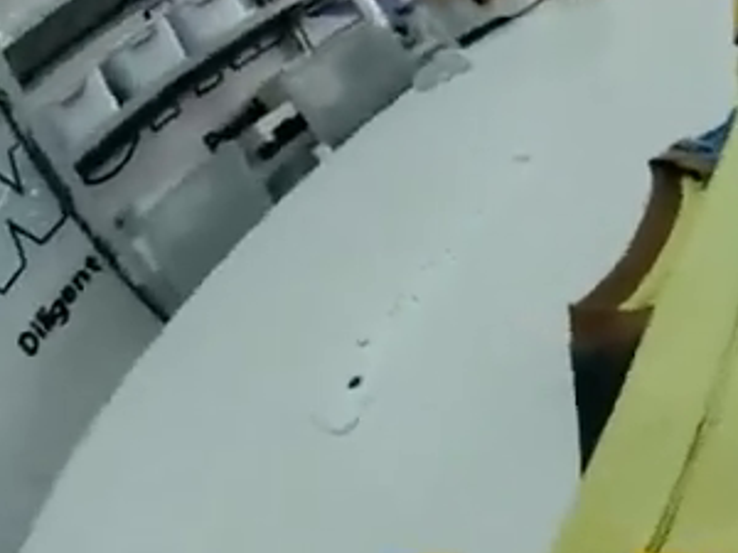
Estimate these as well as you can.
Input: What's the z-distance of the spot at (x=458, y=129) from the camera? Write numbers in words.
Output: Twenty-three inches.
Input: Please tell me the depth of the white table at (x=271, y=480) as seen from the camera. Write numbers in words.
Output: Eleven inches.
Input: Give me the range from the camera to the spot at (x=665, y=355). Write numbers in words.
Output: Seven inches.
Input: Please tell me whether the spot at (x=353, y=244) or the spot at (x=264, y=414) is farther from the camera.
Output: The spot at (x=353, y=244).
Input: Depth comparison between the spot at (x=301, y=482) and the spot at (x=205, y=175): which is farther?
Output: The spot at (x=205, y=175).
Input: How far is the spot at (x=618, y=197) from me, looking through this camera? Write numbers in words.
Output: Eleven inches.
Input: Estimate the real-world distance between the spot at (x=301, y=482) and the white table at (x=271, y=480). Write numbers in words.
Output: One inch.
